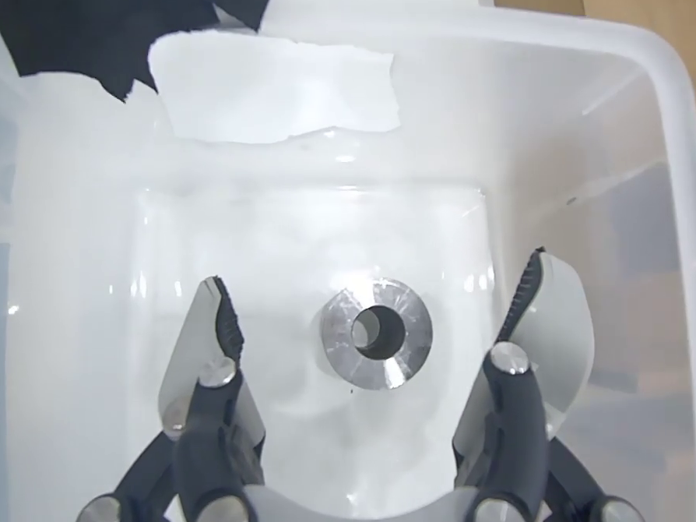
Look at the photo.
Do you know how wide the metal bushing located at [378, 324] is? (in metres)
0.04 metres
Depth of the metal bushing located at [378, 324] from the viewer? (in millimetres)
134 millimetres
